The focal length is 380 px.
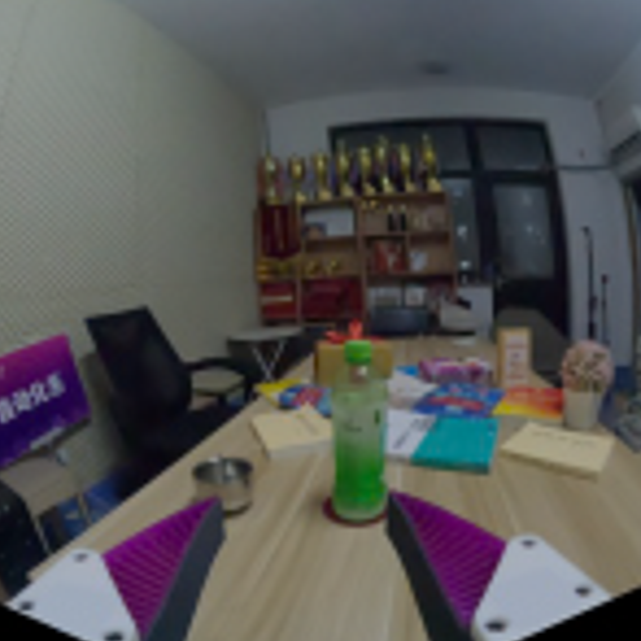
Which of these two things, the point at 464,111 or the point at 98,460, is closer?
the point at 98,460

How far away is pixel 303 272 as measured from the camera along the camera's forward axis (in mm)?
3489

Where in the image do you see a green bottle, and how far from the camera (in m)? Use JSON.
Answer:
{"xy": [359, 446], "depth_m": 0.417}

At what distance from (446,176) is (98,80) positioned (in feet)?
9.968

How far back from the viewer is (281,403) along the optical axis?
0.886 meters

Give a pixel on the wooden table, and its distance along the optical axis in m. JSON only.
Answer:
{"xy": [303, 586], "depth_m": 0.313}

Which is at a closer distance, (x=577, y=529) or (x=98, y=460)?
(x=577, y=529)

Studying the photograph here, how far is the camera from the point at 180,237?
7.808ft

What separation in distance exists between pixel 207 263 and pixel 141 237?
2.378 feet

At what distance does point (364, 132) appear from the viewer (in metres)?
3.469

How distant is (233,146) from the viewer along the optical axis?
301.9cm

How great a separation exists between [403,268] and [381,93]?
186.1 centimetres

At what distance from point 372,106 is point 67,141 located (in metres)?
2.946

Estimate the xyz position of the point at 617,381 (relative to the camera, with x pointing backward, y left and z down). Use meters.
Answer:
(-3.066, -3.172, 0.561)

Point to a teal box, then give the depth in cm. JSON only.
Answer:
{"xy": [460, 438], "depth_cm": 59.7}

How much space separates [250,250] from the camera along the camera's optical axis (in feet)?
11.150

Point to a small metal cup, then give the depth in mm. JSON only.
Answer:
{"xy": [224, 486], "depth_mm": 438}

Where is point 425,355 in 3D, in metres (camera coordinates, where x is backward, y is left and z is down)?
(-1.425, -0.403, 0.129)

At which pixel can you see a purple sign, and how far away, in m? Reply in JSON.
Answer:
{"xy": [23, 398], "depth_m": 1.191}

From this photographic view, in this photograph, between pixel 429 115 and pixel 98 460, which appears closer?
pixel 98 460

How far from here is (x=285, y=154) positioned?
3.640 meters

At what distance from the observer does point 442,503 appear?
440mm
